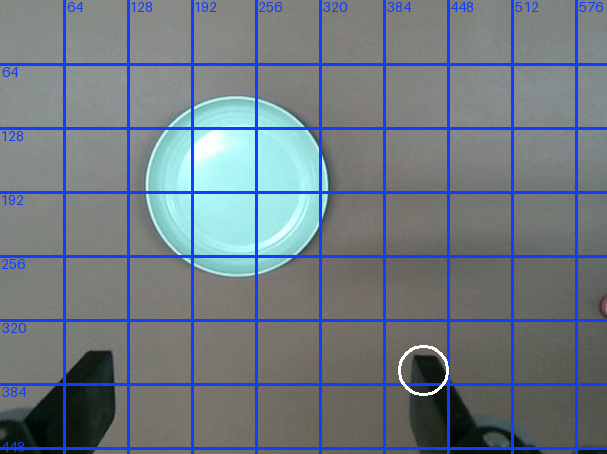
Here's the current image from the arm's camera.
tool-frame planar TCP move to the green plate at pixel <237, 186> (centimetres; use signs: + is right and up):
-6, 3
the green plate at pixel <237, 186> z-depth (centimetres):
57
